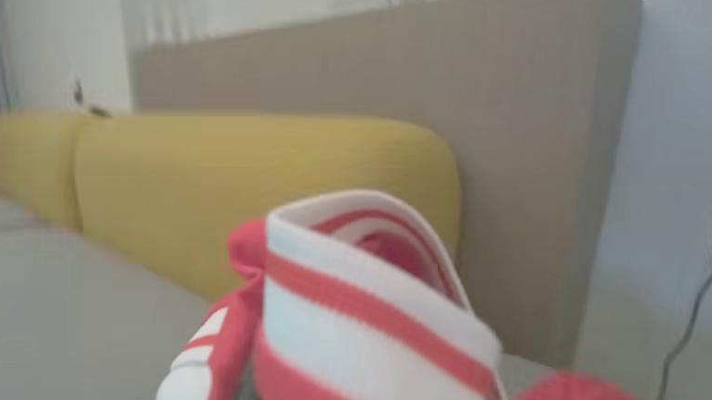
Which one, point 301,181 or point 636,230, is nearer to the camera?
point 301,181

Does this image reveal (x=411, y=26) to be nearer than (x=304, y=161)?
No

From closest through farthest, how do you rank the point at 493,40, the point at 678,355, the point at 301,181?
the point at 301,181 < the point at 493,40 < the point at 678,355

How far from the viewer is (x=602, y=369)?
3.346 feet

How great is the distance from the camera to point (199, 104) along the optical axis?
4.565ft

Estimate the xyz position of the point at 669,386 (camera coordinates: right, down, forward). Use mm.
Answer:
(663, 394, 943)

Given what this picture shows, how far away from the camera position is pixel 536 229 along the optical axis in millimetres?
819

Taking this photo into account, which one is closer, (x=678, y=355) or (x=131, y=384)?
(x=131, y=384)

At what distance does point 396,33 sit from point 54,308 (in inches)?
31.86

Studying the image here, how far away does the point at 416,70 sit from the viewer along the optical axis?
3.005 feet

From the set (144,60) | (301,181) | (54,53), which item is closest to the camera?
(301,181)

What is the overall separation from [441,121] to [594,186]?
11.63 inches

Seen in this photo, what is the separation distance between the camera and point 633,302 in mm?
967

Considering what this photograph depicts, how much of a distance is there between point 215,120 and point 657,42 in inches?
33.72

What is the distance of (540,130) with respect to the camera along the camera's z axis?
79.3 centimetres

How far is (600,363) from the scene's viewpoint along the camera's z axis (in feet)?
3.37

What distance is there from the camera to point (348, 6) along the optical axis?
1.31m

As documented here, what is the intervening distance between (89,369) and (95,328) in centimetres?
11.7

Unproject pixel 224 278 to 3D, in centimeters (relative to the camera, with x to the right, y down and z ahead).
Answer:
(-26.1, 15.5, 86.8)

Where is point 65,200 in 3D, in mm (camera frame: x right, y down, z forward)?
(-945, -2, 1396)

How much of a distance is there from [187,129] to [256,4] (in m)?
0.76

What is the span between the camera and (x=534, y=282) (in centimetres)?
83.1

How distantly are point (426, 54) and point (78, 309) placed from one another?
0.78 metres
